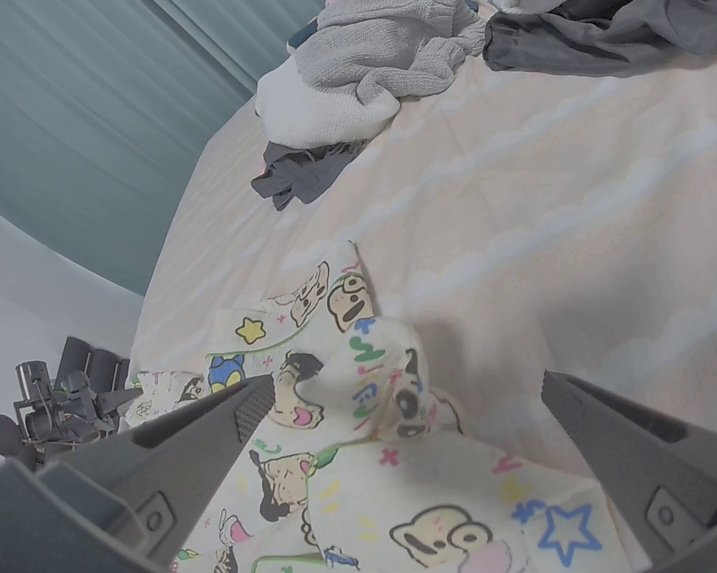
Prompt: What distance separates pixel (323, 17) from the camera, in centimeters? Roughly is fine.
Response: 24 cm

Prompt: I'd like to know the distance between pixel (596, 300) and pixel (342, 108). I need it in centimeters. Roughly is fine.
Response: 24 cm

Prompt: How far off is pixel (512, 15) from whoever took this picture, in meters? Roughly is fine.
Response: 0.18 m

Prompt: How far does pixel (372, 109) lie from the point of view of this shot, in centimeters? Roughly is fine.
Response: 23 cm

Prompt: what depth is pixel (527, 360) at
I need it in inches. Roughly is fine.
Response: 4 in

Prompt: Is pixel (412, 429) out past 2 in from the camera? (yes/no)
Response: yes

